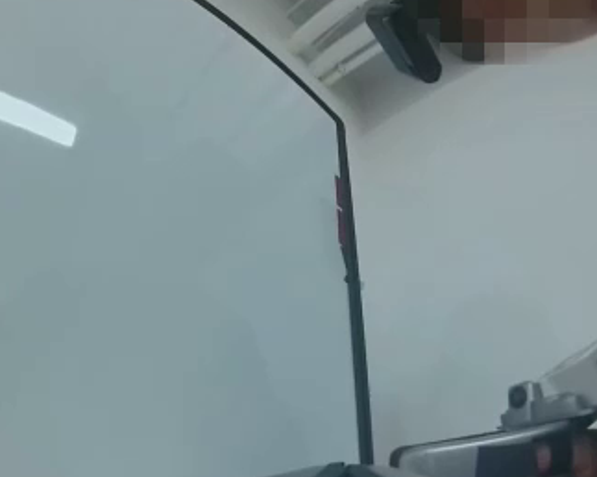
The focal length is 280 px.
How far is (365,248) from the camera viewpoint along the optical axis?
110.7 centimetres

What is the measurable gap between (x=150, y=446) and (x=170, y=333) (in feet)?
0.218

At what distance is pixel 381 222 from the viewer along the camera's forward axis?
112.3 cm

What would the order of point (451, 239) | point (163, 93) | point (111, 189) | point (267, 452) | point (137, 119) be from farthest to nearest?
point (451, 239)
point (163, 93)
point (137, 119)
point (111, 189)
point (267, 452)

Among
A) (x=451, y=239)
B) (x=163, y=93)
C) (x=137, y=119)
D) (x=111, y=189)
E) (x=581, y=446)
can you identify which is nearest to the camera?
(x=581, y=446)

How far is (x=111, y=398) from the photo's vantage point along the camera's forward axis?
0.392 feet

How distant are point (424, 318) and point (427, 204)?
1.513 ft

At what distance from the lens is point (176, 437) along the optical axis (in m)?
0.128

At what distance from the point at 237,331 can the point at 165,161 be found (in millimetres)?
140

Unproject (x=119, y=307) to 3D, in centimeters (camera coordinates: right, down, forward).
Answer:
(-10.4, 3.3, 14.8)

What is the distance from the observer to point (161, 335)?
156 mm

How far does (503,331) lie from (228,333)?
74.8cm

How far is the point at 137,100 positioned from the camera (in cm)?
22.3

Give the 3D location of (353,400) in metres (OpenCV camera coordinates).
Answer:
(0.049, 0.149, 0.225)

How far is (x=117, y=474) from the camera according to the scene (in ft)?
0.323

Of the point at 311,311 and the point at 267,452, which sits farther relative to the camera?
the point at 311,311

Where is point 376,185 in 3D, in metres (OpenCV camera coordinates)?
(0.341, -0.247, 1.267)

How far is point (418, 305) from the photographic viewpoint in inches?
32.22

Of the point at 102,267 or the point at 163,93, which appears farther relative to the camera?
the point at 163,93

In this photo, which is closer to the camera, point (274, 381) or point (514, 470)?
point (514, 470)

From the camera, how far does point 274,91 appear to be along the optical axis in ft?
1.274

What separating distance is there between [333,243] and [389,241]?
78.5 centimetres

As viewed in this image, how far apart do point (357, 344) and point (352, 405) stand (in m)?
0.063
